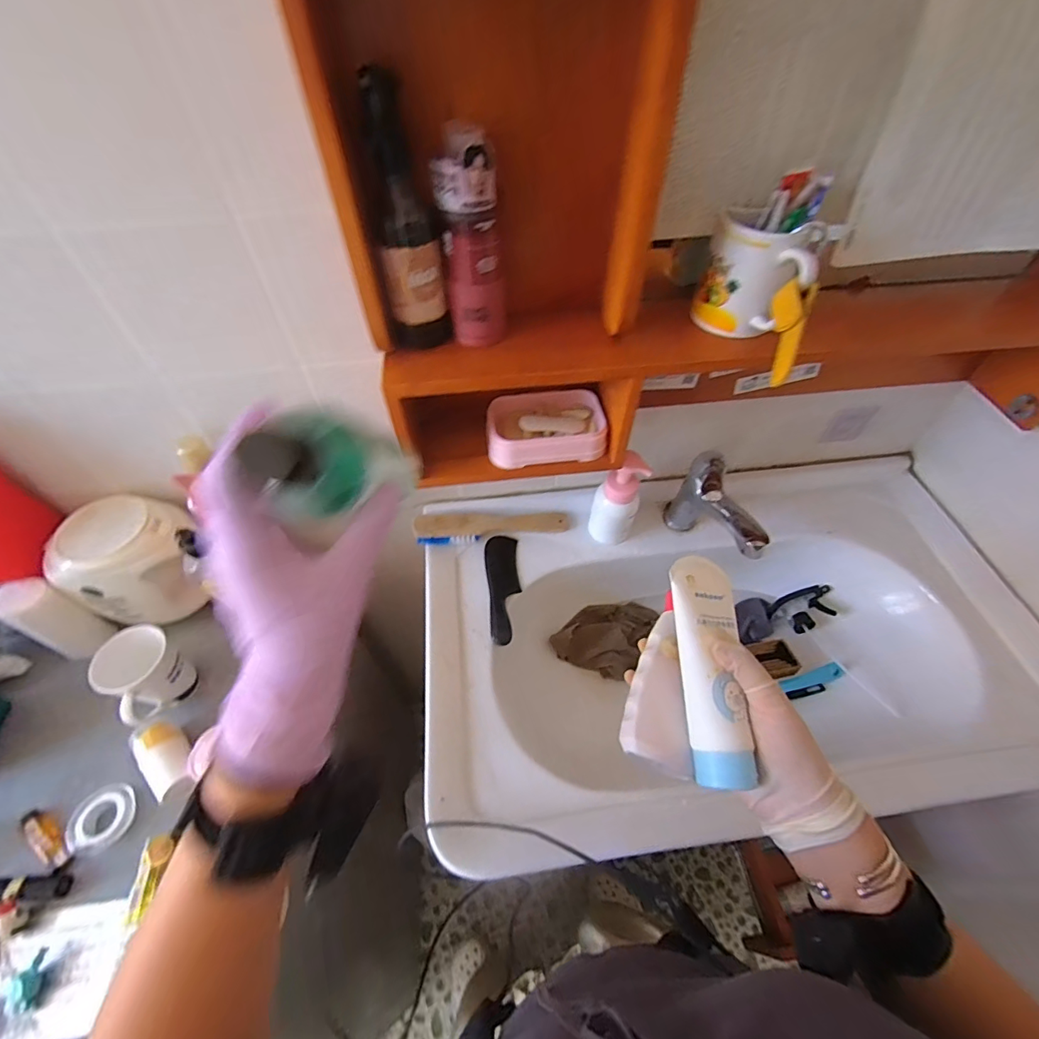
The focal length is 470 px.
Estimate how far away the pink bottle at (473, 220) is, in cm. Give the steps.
Edges: (457, 121), (476, 346)
Real size across the line of sight ≈ 19.7 cm
Size in the image = sqrt((476 - 457)^2 + (346 - 121)^2) = 226 px
Distance from the camera = focal length * real size / size in the image = 470 * 19.7 / 226 = 41.0 cm
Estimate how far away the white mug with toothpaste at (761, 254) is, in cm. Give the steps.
Edges: (795, 170), (737, 339)
Real size across the line of sight ≈ 16.3 cm
Size in the image = sqrt((795 - 737)^2 + (339 - 170)^2) = 179 px
Distance from the camera = focal length * real size / size in the image = 470 * 16.3 / 179 = 42.8 cm
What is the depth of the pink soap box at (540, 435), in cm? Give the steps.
Edges: (486, 435), (607, 422)
Real size across the line of sight ≈ 14.4 cm
Size in the image = sqrt((607 - 486)^2 + (435 - 422)^2) = 122 px
Distance from the camera = focal length * real size / size in the image = 470 * 14.4 / 122 = 55.5 cm
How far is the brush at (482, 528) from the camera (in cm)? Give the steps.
Edges: (414, 530), (570, 524)
Real size across the line of sight ≈ 23.7 cm
Size in the image = sqrt((570 - 414)^2 + (530 - 524)^2) = 156 px
Distance from the camera = focal length * real size / size in the image = 470 * 23.7 / 156 = 71.4 cm
